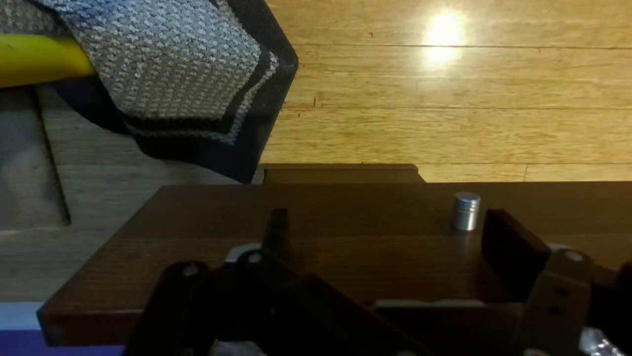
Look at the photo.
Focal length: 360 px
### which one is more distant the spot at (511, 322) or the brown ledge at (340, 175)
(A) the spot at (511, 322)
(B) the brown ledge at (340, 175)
(B) the brown ledge at (340, 175)

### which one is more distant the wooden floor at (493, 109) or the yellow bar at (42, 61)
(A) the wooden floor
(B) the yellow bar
(A) the wooden floor

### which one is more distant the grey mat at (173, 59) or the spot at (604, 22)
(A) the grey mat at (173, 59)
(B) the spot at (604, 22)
(B) the spot at (604, 22)

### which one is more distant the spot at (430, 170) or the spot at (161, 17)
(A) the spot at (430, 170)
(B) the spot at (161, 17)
(A) the spot at (430, 170)

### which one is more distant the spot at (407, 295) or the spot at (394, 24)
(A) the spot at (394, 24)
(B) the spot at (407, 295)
(A) the spot at (394, 24)

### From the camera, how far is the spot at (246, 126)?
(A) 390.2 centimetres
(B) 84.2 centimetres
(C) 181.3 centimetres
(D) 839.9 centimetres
(B) 84.2 centimetres

